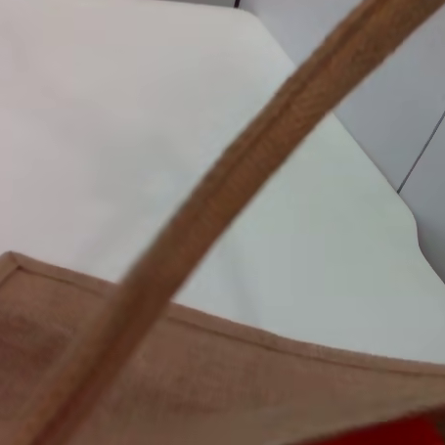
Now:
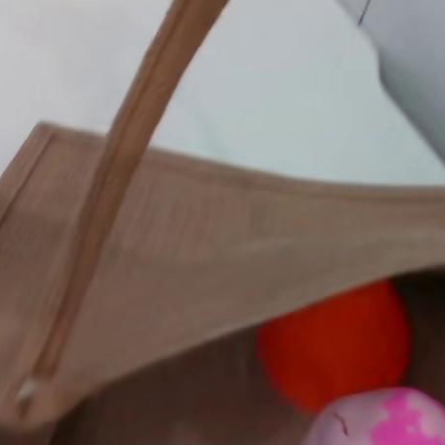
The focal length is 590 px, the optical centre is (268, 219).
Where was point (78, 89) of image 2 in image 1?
[119, 201]
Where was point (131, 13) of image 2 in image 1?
[183, 141]
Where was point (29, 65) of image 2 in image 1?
[75, 170]
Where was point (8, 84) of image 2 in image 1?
[49, 185]
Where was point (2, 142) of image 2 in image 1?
[30, 240]
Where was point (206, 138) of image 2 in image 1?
[243, 269]
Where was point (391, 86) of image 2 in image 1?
[429, 251]
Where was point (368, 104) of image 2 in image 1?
[409, 263]
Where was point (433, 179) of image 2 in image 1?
out of view
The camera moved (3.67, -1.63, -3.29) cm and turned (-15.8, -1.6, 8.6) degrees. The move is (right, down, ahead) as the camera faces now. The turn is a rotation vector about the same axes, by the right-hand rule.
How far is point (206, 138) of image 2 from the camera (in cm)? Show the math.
In image 1: (243, 269)
Lens distortion: small
Without the rotation = (243, 269) rotated by (15.8, 1.6, -8.6) degrees = (255, 107)
Parallax in x = 255 − 206 = 49 px
Pixels from centre = 255 − 268 = -13 px
Depth = (focal length × move right − pixels from centre × move ahead) ÷ parallax = (590 × 3.67 − (-13) × (-3.29)) ÷ 49 = (2165.3 − 42.77) ÷ 49 = 2122.53 ÷ 49 = 43.3 cm
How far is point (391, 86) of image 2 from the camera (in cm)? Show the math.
In image 1: (429, 251)
Lens distortion: small
Without the rotation = (429, 251) rotated by (15.8, 1.6, -8.6) degrees = (442, 59)
Parallax in x = 442 − 391 = 51 px
Pixels from centre = 442 − 268 = 174 px
Depth = (focal length × move right − pixels from centre × move ahead) ÷ parallax = (590 × 3.67 − 174 × (-3.29)) ÷ 51 = (2165.3 − (-572.46)) ÷ 51 = 2737.76 ÷ 51 = 53.7 cm
